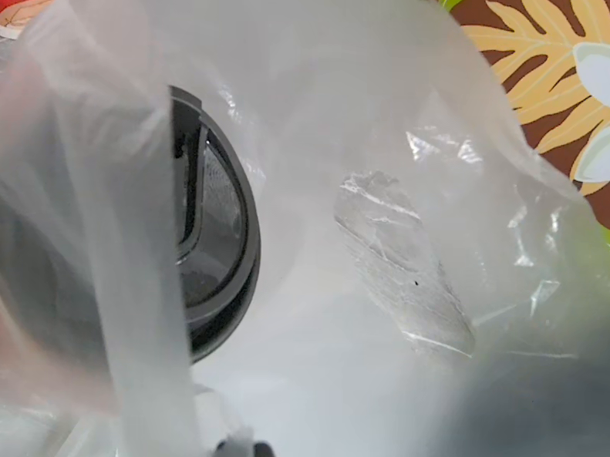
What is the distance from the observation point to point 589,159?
708 millimetres

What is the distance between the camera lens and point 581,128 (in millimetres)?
701

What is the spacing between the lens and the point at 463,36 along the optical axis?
0.708 meters

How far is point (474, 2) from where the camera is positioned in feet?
2.368

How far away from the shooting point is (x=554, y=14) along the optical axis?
671 millimetres

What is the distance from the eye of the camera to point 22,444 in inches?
10.26

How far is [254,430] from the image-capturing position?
343mm

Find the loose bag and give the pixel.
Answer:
(344, 109)

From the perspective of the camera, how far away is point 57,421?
275 mm
